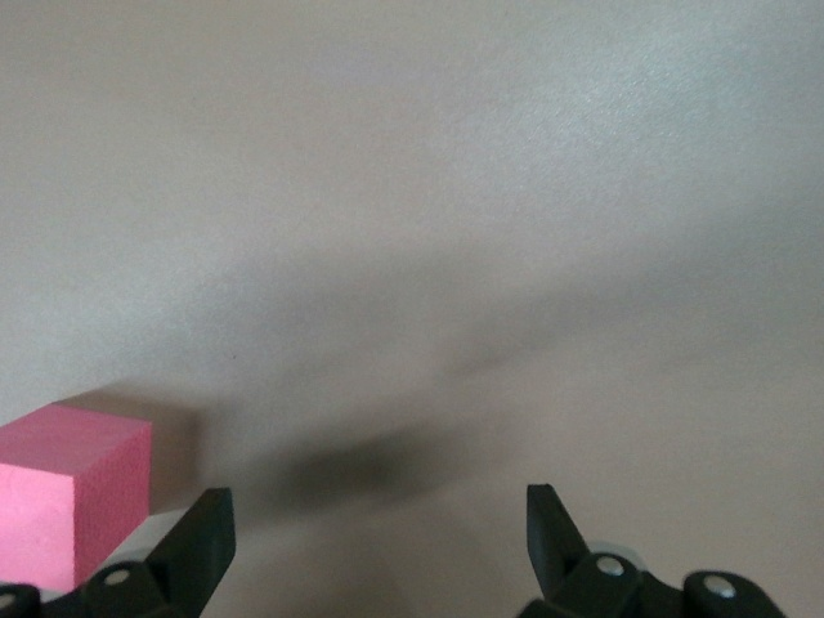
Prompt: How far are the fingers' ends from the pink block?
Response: roughly 155 millimetres

